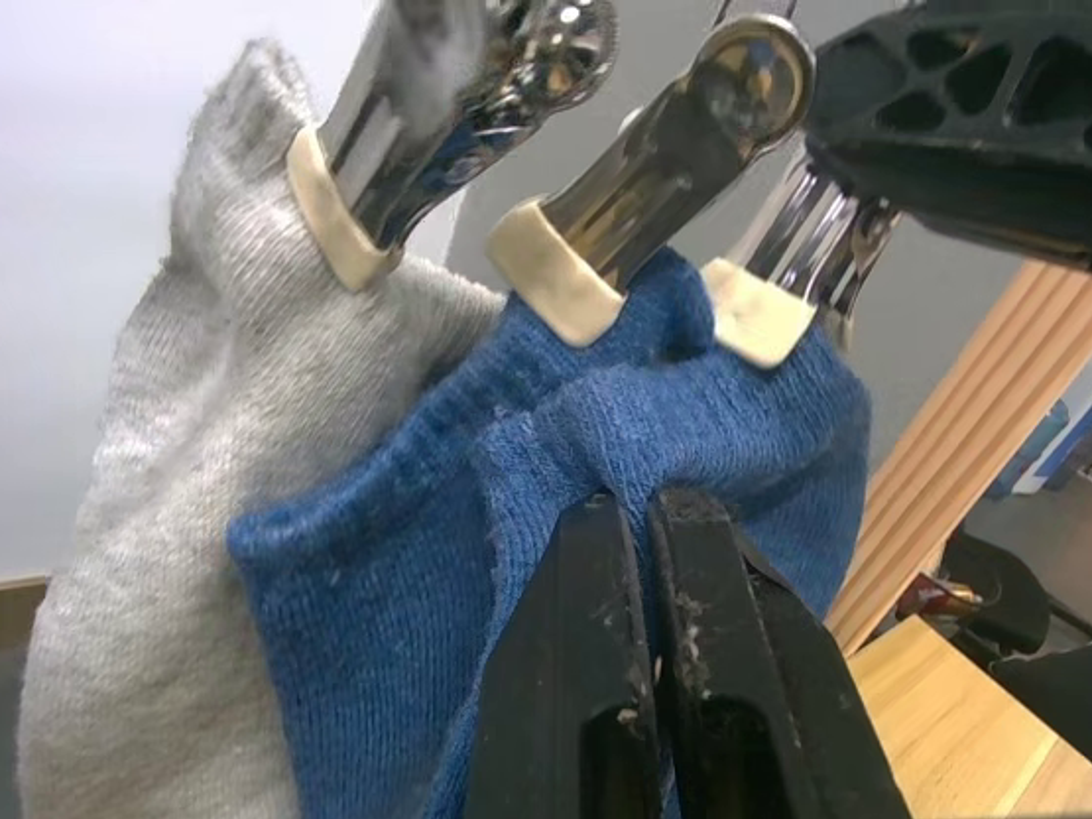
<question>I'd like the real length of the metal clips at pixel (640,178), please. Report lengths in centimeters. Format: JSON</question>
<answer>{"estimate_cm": 3.9}</answer>
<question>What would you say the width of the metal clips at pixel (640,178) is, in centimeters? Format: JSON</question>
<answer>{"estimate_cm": 1.5}</answer>
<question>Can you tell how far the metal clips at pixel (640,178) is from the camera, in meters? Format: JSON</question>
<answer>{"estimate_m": 0.108}</answer>
